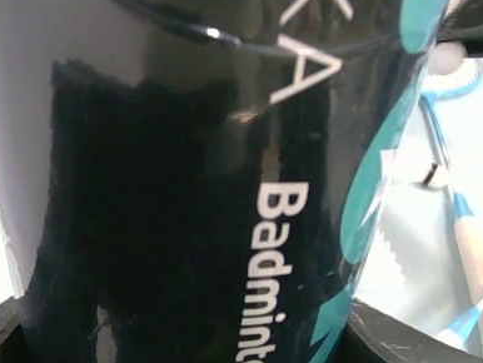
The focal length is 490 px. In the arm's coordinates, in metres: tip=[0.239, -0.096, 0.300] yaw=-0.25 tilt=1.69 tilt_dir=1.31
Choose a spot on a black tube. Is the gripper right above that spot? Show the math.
Black tube: pixel (189, 79)
Where the gripper would land: below the image
Gap right in the image ≈ 0.014 m
Gap up in the image ≈ -0.048 m (as if seen from straight overhead; perspective puts the point's pixel above the landing spot)
Image right, in the arm's axes = (cos(yaw), sin(yaw)) = (cos(-0.25), sin(-0.25)) = (0.969, -0.247)
Image up, in the arm's axes = (-sin(yaw), cos(yaw)) = (0.247, 0.969)
Move = gap right × image right + gap up × image up = 0.014 × (0.969, -0.247) + (-0.048) × (0.247, 0.969) = (0.002, -0.050) m
Goal = tip + move = (0.239, -0.096) + (0.002, -0.050) = (0.241, -0.146) m
Distance to move = √(0.002² + (-0.050)²) = 0.050 m
Lined up (within 0.02 m)? 0.050 ≥ 0.02, so no
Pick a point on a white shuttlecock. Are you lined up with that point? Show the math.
White shuttlecock: pixel (444, 58)
Where the gripper would land: below the image
Gap right in the image ≈ 0.189 m
Gap up in the image ≈ 0.261 m
Image right, in the arm's axes = (cos(yaw), sin(yaw)) = (cos(-0.25), sin(-0.25)) = (0.969, -0.247)
Image up, in the arm's axes = (-sin(yaw), cos(yaw)) = (0.247, 0.969)
Move = gap right × image right + gap up × image up = 0.189 × (0.969, -0.247) + 0.261 × (0.247, 0.969) = (0.248, 0.206) m
Goal = tip + move = (0.239, -0.096) + (0.248, 0.206) = (0.487, 0.110) m
Distance to move = √(0.248² + 0.206²) = 0.322 m
Lined up (within 0.02 m)? 0.322 ≥ 0.02, so no
